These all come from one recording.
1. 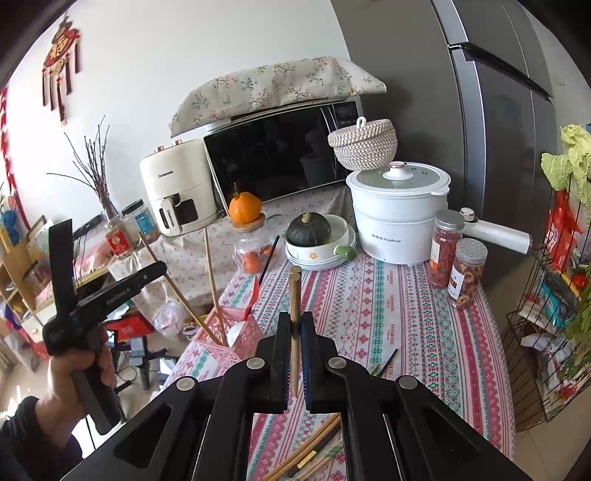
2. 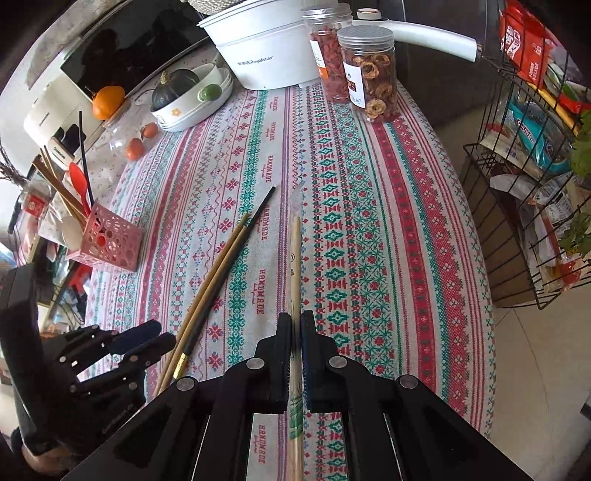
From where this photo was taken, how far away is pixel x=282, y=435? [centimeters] About 15.0cm
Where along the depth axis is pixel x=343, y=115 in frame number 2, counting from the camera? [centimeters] About 24.8cm
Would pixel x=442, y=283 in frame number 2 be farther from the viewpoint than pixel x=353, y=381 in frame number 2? Yes
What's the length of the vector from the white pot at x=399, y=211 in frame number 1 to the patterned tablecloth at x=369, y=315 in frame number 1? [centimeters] About 19.7cm
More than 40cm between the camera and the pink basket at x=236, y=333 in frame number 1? No
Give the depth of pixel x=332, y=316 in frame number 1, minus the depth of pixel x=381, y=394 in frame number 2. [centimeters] 34.4cm
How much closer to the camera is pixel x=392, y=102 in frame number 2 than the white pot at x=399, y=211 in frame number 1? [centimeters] 18.1cm
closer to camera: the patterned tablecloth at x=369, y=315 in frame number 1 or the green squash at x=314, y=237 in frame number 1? The patterned tablecloth
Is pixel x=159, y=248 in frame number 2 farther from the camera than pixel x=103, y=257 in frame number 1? No
